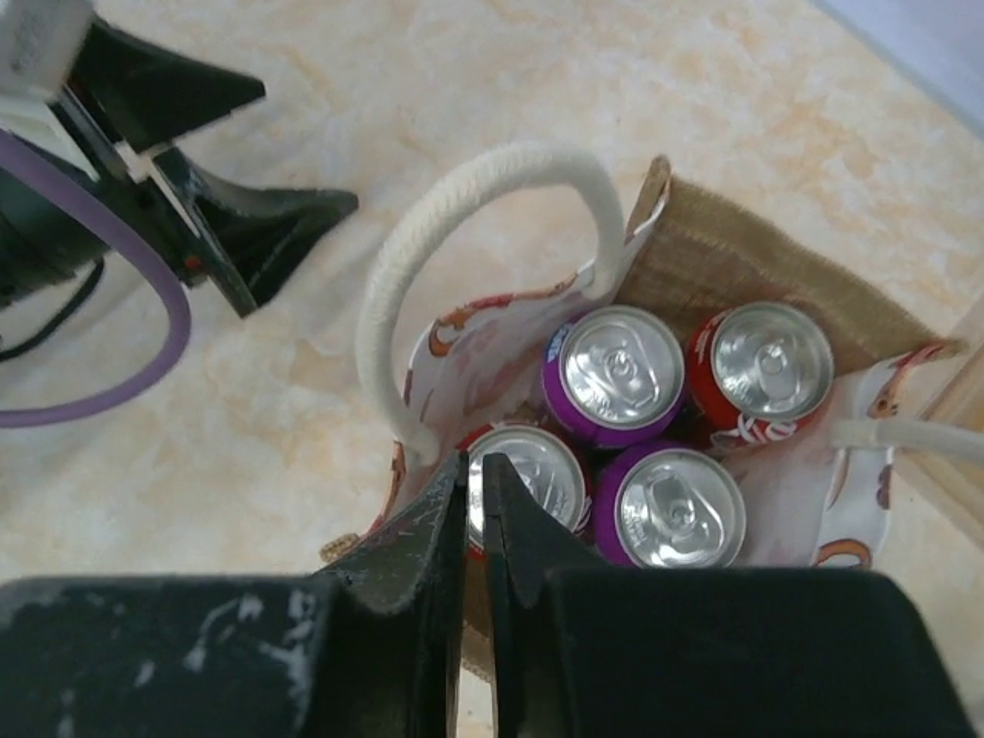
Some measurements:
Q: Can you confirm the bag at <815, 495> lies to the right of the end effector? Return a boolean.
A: True
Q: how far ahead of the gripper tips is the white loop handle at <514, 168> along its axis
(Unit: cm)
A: 4.0 centimetres.
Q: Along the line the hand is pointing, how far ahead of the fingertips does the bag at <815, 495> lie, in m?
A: 0.038 metres.
